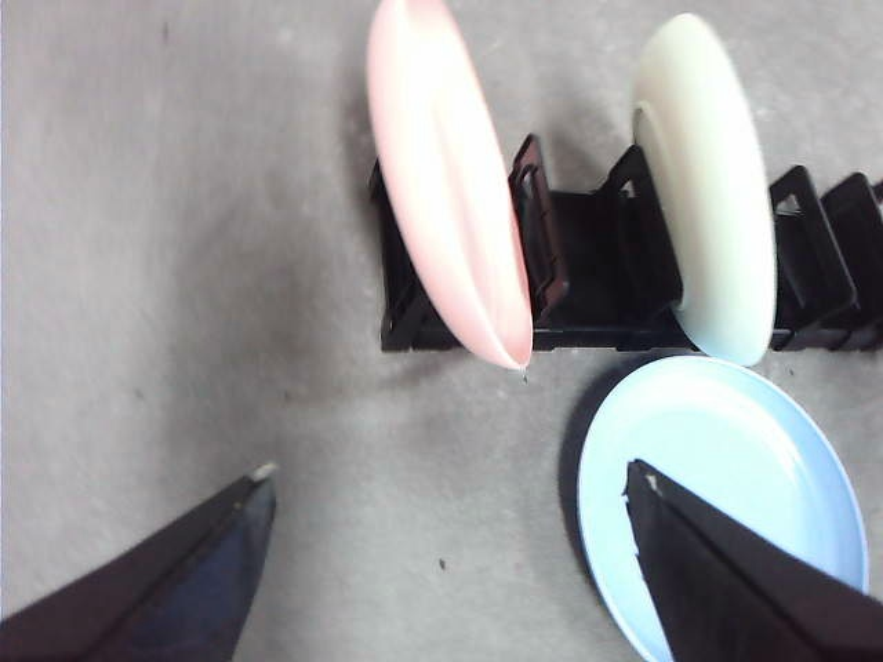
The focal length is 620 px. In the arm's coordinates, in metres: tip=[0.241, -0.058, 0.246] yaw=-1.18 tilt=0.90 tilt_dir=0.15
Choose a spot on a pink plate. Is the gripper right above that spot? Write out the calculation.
Pink plate: pixel (421, 166)
Spot straight below the gripper: (330, 602)
Offset right in the image ~ 0.005 m
Offset up in the image ~ 0.142 m
Image right, in the arm's axes = (cos(yaw), sin(yaw)) = (cos(-1.18), sin(-1.18)) = (0.381, -0.925)
Image up, in the arm's axes = (-sin(yaw), cos(yaw)) = (0.925, 0.381)
Move = offset right * image right + offset up * image up = 0.005 * (0.381, -0.925) + 0.142 * (0.925, 0.381) = (0.133, 0.049) m
Goal = tip + move = (0.241, -0.058) + (0.133, 0.049) = (0.374, -0.009) m
Distance to move = sqrt(0.133**2 + 0.049**2) = 0.142 m
Lined up (within 0.02 m)? 0.142 >= 0.02, so no
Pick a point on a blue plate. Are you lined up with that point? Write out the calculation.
Blue plate: pixel (704, 419)
Spot straight below the gripper: (330, 602)
Offset right in the image ~ 0.237 m
Offset up in the image ~ 0.116 m
Image right, in the arm's axes = (cos(yaw), sin(yaw)) = (cos(-1.18), sin(-1.18)) = (0.381, -0.925)
Image up, in the arm's axes = (-sin(yaw), cos(yaw)) = (0.925, 0.381)
Move = offset right * image right + offset up * image up = 0.237 * (0.381, -0.925) + 0.116 * (0.925, 0.381) = (0.198, -0.175) m
Goal = tip + move = (0.241, -0.058) + (0.198, -0.175) = (0.439, -0.233) m
Distance to move = sqrt(0.198**2 + (-0.175)**2) = 0.264 m
Lined up (within 0.02 m)? 0.264 >= 0.02, so no
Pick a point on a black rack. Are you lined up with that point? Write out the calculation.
Black rack: pixel (599, 255)
Spot straight below the gripper: (330, 602)
Offset right in the image ~ 0.163 m
Offset up in the image ~ 0.222 m
Image right, in the arm's axes = (cos(yaw), sin(yaw)) = (cos(-1.18), sin(-1.18)) = (0.381, -0.925)
Image up, in the arm's axes = (-sin(yaw), cos(yaw)) = (0.925, 0.381)
Move = offset right * image right + offset up * image up = 0.163 * (0.381, -0.925) + 0.222 * (0.925, 0.381) = (0.267, -0.066) m
Goal = tip + move = (0.241, -0.058) + (0.267, -0.066) = (0.508, -0.124) m
Distance to move = sqrt(0.267**2 + (-0.066)**2) = 0.275 m
Lined up (within 0.02 m)? 0.275 >= 0.02, so no
